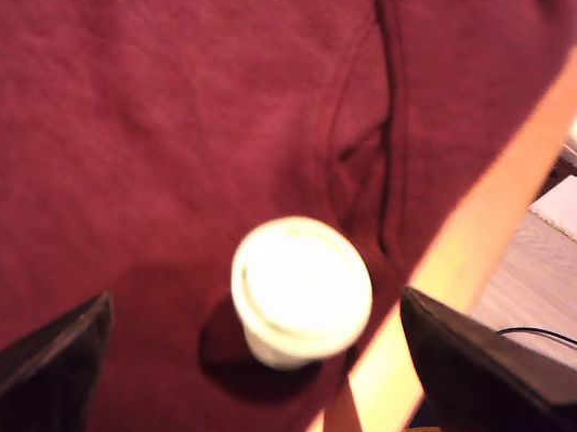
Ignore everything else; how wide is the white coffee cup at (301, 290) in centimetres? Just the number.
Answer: 3.6
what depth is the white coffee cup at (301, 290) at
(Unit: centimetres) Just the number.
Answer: 12.2
